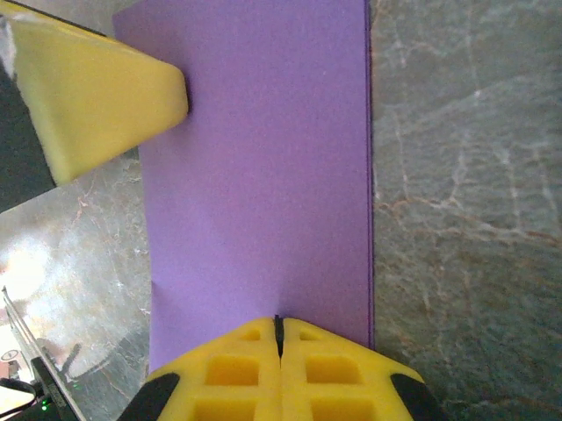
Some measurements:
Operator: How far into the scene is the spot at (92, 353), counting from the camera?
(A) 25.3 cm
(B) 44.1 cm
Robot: A
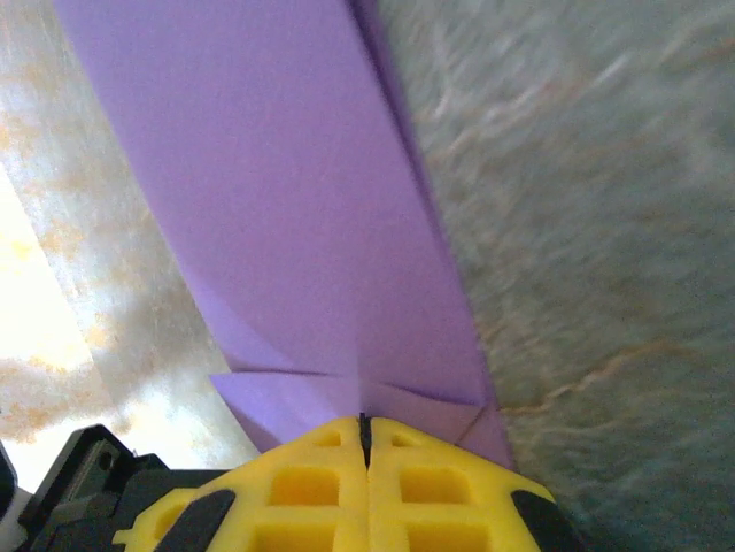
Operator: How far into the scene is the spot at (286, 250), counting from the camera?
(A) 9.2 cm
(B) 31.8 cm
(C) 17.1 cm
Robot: A
